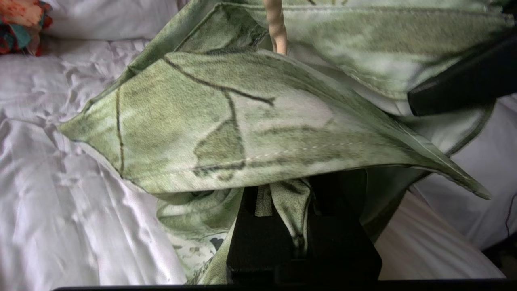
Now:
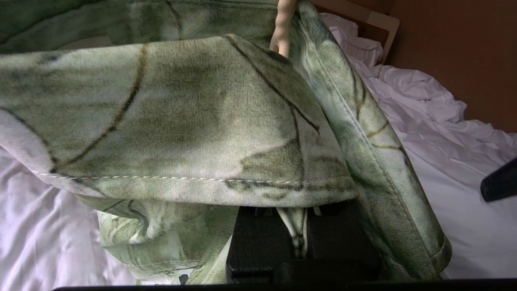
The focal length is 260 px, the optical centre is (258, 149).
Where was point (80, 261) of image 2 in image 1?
[44, 205]
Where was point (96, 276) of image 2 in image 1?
[64, 220]
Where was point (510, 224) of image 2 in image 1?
[496, 152]
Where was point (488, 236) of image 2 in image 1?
[474, 165]
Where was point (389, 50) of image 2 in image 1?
out of view
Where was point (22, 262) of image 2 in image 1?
out of view
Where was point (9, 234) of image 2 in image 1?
out of view
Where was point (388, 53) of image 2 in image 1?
out of view
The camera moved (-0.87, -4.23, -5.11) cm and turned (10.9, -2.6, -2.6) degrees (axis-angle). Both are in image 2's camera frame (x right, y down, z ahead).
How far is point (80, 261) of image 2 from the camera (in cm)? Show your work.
In image 1: (44, 205)
Lens distortion: small
With the camera's turn undone = (44, 205) rotated by (-10.9, 2.6, 2.6) degrees = (48, 246)
Disparity in x = 48 - 80 = -32 px
Pixels from centre = 48 - 258 = -210 px
Depth = (focal length * move right - pixels from centre * move ahead) / disparity = (260 * (-0.87) - (-210) * (-5.11)) / (-32) = (-226.2 - 1073.1) / (-32) = -1299.3 / (-32) = 40.6 cm
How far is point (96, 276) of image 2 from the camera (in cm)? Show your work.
In image 1: (64, 220)
Lens distortion: small
With the camera's turn undone = (64, 220) rotated by (-10.9, 2.6, 2.6) degrees = (65, 264)
Disparity in x = 65 - 96 = -31 px
Pixels from centre = 65 - 258 = -193 px
Depth = (focal length * move right - pixels from centre * move ahead) / disparity = (260 * (-0.87) - (-193) * (-5.11)) / (-31) = (-226.2 - 986.23) / (-31) = -1212.43 / (-31) = 39.1 cm
